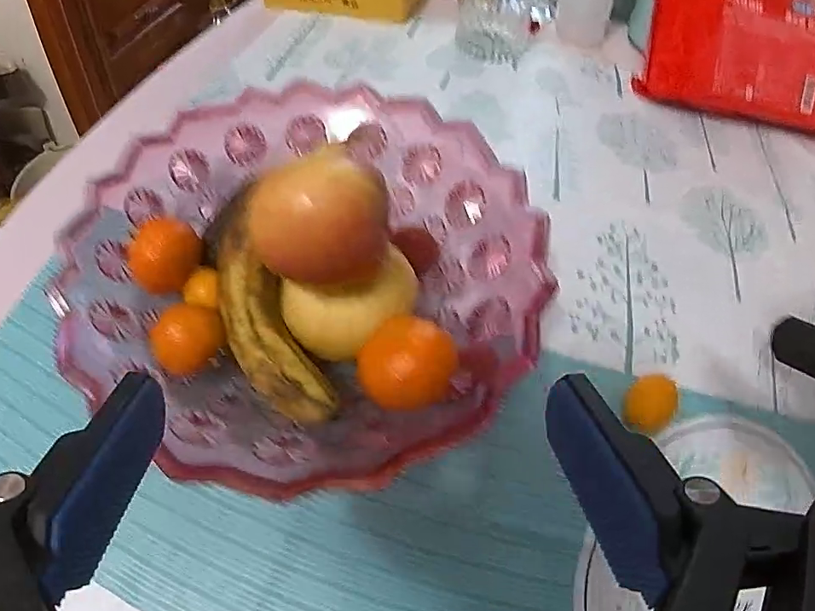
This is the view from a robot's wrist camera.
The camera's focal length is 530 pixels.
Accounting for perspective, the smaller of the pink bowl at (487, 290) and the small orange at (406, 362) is the small orange.
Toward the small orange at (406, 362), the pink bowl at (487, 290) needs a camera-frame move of 2.0 inches left, 1.0 inches down and 2.2 inches back.
